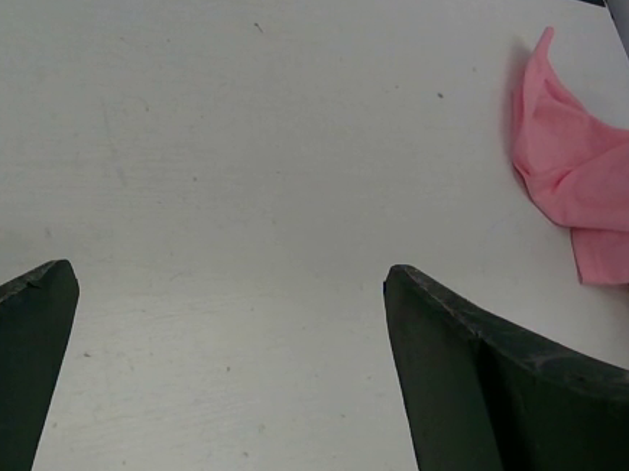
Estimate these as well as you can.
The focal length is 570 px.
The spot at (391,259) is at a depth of 488mm.
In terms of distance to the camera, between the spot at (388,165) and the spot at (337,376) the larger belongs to the spot at (388,165).
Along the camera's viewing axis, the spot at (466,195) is 562mm out.
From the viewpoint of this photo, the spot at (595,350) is 592mm away.
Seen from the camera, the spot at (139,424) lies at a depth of 343mm.
